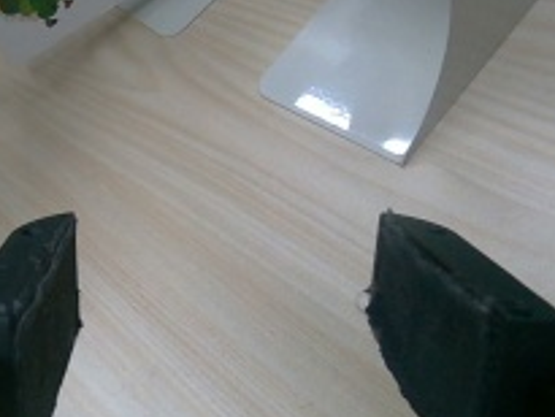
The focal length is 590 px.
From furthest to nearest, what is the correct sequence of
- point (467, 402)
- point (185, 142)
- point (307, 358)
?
point (185, 142), point (307, 358), point (467, 402)

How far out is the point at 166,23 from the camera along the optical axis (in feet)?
1.072

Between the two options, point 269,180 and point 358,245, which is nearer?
point 358,245

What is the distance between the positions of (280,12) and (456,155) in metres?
0.121

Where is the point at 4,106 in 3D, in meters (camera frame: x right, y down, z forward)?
(-0.164, -0.062, 0.333)

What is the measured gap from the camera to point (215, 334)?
23.9 cm

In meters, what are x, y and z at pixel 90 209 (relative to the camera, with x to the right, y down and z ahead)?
(-0.093, 0.001, 0.283)

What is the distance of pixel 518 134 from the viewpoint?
9.81 inches

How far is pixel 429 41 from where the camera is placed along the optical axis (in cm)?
27.9

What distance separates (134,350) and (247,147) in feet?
0.347

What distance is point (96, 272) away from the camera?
266mm

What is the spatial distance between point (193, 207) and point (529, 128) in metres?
0.140

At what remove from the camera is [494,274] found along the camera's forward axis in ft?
0.273

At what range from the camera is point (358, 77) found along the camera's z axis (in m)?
0.279

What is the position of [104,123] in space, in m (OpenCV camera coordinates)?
(-0.093, -0.046, 0.307)

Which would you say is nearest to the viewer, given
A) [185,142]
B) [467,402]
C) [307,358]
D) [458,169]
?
[467,402]

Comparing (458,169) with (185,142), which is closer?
(458,169)

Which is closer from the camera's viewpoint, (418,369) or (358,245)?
(418,369)

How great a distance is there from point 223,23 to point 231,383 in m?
0.189

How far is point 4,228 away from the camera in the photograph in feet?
0.956

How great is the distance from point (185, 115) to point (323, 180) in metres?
0.082

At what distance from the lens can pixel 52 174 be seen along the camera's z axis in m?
0.300

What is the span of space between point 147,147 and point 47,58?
107 mm
